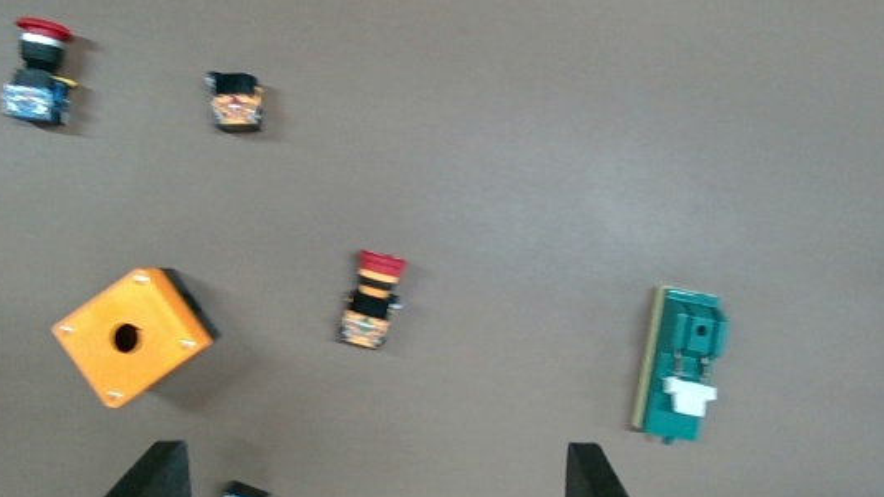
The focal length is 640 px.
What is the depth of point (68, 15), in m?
0.52
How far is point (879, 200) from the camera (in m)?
0.55
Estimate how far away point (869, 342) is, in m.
0.55
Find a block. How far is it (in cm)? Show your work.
Pixel: (126, 337)
Edge pixels: (106, 290), (164, 375)
Span in pixels = √((164 - 106)² + (375 - 290)²) = 103 px
Real span ≈ 7.3 cm
Distance = focal length × real span / span in pixels = 640 × 7.3 / 103 = 45.4 cm
